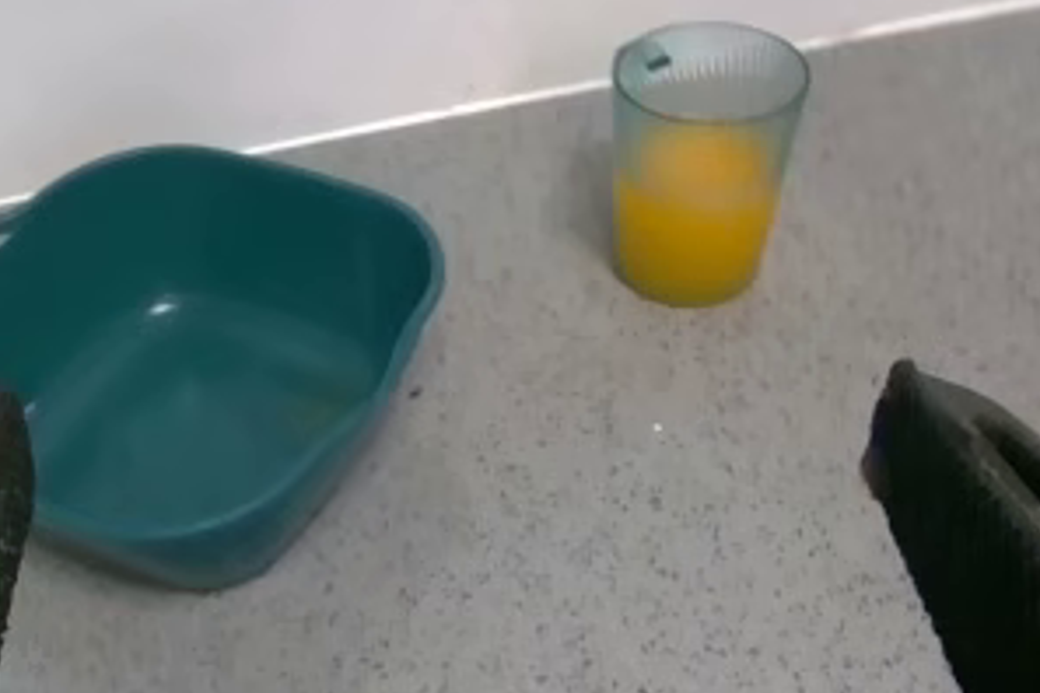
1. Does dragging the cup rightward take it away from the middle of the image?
yes
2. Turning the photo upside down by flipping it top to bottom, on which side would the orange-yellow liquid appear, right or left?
right
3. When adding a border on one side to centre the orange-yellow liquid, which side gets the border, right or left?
right
